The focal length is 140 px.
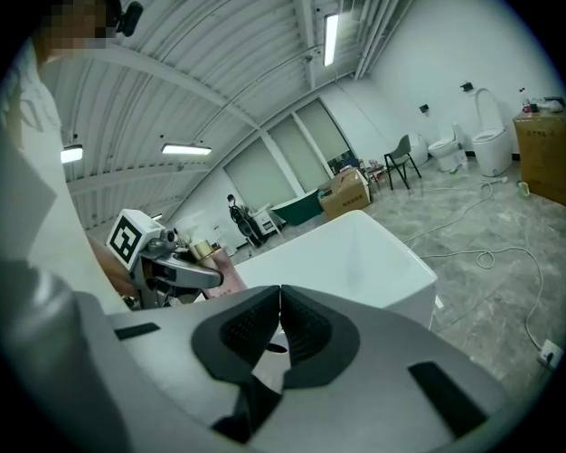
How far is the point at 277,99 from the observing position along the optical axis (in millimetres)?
2503

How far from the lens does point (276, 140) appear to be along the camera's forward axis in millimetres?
3341

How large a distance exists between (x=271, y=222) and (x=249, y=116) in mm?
2704

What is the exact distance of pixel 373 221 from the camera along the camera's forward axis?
624 millimetres

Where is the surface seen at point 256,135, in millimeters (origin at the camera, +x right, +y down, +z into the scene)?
(-735, -2497, 3269)

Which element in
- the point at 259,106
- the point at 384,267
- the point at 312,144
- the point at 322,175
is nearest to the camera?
the point at 384,267

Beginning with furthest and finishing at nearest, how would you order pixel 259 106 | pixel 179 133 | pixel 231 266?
pixel 259 106 → pixel 179 133 → pixel 231 266

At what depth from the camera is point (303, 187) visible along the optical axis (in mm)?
3684

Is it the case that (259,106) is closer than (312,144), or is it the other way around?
(259,106)

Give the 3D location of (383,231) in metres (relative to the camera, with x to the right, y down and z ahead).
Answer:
(0.439, 0.023, 0.516)

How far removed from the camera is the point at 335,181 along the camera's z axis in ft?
7.253

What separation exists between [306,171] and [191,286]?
12.390ft

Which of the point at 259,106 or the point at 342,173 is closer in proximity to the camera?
the point at 342,173

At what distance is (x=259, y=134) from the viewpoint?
3.239 metres

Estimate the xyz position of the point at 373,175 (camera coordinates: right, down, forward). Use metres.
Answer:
(2.023, -1.115, 2.592)

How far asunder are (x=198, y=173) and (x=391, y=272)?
16.219 ft

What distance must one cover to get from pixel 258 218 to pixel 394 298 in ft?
11.373

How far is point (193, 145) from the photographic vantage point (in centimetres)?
220.1

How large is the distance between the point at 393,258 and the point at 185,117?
303.6 centimetres

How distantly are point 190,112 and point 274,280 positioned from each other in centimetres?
277.4

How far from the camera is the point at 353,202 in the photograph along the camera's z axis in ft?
6.663

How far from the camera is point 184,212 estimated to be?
15.020 ft

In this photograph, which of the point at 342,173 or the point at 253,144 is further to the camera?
the point at 253,144
